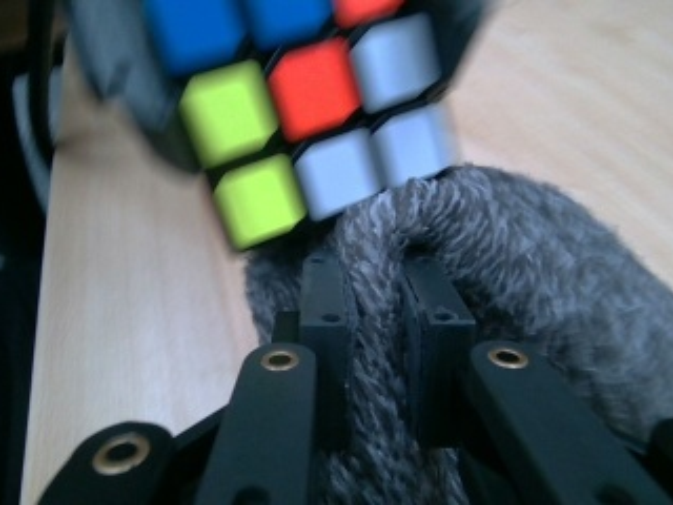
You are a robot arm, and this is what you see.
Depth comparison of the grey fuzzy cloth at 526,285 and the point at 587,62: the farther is the point at 587,62.
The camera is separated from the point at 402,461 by 81 millimetres.
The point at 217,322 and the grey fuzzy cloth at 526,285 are 145 millimetres apart.
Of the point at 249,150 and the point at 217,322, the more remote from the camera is the point at 217,322.
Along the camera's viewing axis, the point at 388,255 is 90 millimetres out.
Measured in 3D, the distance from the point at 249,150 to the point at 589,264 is 76 millimetres.
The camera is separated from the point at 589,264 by 98 millimetres.
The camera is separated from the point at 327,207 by 102 millimetres.
